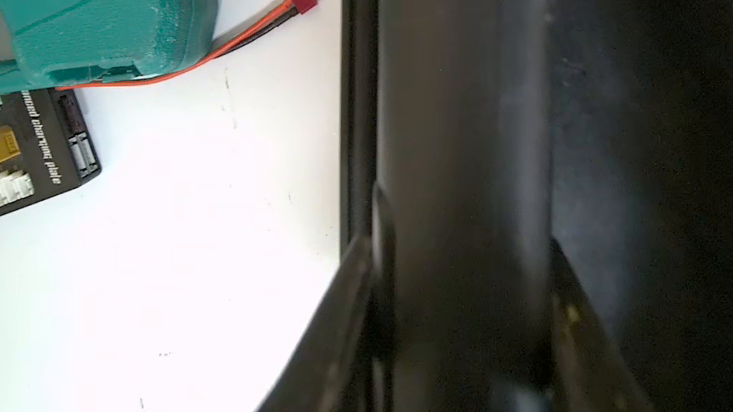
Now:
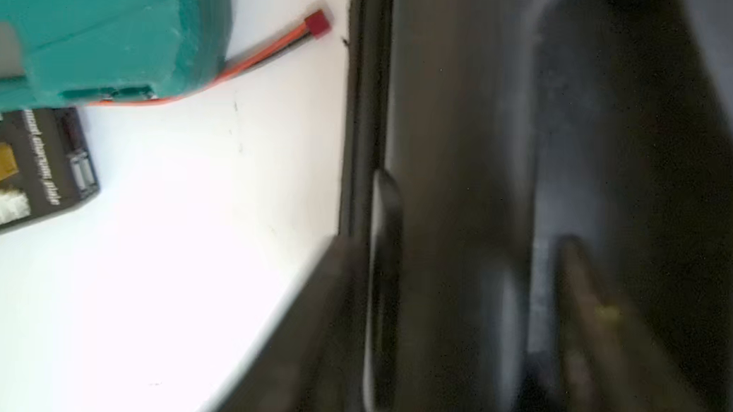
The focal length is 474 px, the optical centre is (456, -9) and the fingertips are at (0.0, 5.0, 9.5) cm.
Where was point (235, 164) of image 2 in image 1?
[233, 141]
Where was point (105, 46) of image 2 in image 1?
[86, 25]
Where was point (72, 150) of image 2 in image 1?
[71, 131]
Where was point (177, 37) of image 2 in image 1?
[156, 13]
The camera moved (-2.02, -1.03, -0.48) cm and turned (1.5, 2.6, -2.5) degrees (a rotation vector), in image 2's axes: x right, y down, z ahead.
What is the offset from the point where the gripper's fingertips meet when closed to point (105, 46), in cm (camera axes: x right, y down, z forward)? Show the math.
In image 1: (86, 25)
Lens distortion: small
Corrected for the turn = (86, 25) rotated by (-1.5, -2.6, 2.5) degrees = (48, 22)
Disparity in x = 48 - 105 = -57 px
Pixels from centre = 48 - 456 = -408 px
Depth = (focal length * move right - pixels from centre * move ahead) / disparity = (474 * (-2.02) - (-408) * (-0.48)) / (-57) = (-957.48 - 195.84) / (-57) = -1153.32 / (-57) = 20.2 cm
Right of the camera = (x - centre x) * depth / focal length = (105 - 456) * 20.2 / 474 = -15.0 cm
Down from the camera = (y - centre y) * depth / focal length = (46 - (-9)) * 20.2 / 474 = 2.3 cm
From the fingertips = (right, down, depth) - fingertips = (-15.0, 2.3, 20.2) - (0.0, 5.0, 9.5) = (-15.0, -2.7, 10.7) cm
Would the fingertips close on that exact spot? no
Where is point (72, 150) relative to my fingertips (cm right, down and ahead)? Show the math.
In image 1: (71, 131)
Lens distortion: small
Corrected for the turn = (71, 131) rotated by (-1.5, -2.6, 2.5) degrees = (24, 132)
Disparity in x = 24 - 72 = -48 px
Pixels from centre = 24 - 456 = -432 px
Depth = (focal length * move right - pixels from centre * move ahead) / disparity = (474 * (-2.02) - (-432) * (-0.48)) / (-48) = (-957.48 - 207.36) / (-48) = -1164.84 / (-48) = 24.3 cm
Right of the camera ≈ -19.8 cm
Down from the camera ≈ 7.7 cm
From the fingertips = (right, down, depth) - fingertips = (-19.8, 7.7, 24.3) - (0.0, 5.0, 9.5) = (-19.8, 2.7, 14.8) cm
Would the fingertips close on that exact spot? no
